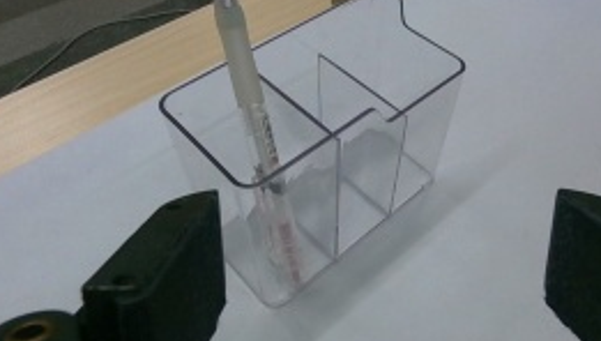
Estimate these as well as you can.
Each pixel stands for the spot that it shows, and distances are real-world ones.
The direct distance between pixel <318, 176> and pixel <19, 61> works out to 157.5 centimetres.
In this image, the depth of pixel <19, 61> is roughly 151.3 centimetres.
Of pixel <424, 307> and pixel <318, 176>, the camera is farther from pixel <424, 307>.
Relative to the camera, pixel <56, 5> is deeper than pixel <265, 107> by 147.2 centimetres.
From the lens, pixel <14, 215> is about 29.8 centimetres away.
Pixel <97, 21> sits 162.5 centimetres from the camera.
